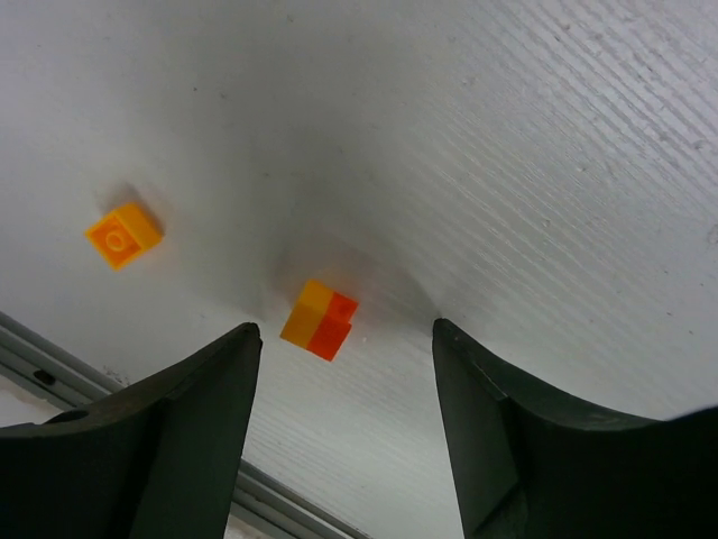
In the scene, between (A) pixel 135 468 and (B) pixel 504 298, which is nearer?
(A) pixel 135 468

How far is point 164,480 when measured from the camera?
77 mm

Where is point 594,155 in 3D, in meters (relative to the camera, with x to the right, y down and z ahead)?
(0.065, -0.033, 0.123)

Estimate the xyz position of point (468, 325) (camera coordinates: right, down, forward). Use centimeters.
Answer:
(3.6, 1.8, 15.0)

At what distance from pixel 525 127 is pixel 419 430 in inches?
4.51

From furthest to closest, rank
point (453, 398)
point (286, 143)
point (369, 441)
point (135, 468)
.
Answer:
point (369, 441)
point (286, 143)
point (453, 398)
point (135, 468)

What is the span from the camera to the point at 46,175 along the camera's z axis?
14.7cm

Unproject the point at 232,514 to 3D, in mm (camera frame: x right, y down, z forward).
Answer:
(-59, 111, 202)

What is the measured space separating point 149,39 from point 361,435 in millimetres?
152

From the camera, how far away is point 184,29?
0.123 meters

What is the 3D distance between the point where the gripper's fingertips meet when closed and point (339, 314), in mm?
10

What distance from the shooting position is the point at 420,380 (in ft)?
0.529

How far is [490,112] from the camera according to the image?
12.2cm

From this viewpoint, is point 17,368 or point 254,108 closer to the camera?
point 254,108

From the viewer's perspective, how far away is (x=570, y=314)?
0.144 meters

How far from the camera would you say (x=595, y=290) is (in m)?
0.139

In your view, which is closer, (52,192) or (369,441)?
(52,192)

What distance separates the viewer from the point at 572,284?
139mm

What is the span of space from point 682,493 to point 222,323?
0.481ft

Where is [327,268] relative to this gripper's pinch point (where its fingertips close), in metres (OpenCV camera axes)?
(-0.006, -0.020, -0.001)

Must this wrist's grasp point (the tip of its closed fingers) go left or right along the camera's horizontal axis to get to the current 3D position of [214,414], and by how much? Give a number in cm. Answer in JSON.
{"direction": "left", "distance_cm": 2.9}

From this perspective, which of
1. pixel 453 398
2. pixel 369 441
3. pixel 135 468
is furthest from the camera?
pixel 369 441

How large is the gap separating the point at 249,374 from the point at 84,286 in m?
0.079

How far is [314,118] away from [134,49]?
2.20 inches

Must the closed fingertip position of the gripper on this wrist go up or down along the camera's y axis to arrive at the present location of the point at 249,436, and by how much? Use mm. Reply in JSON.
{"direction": "down", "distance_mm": 48}

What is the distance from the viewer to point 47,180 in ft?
0.483
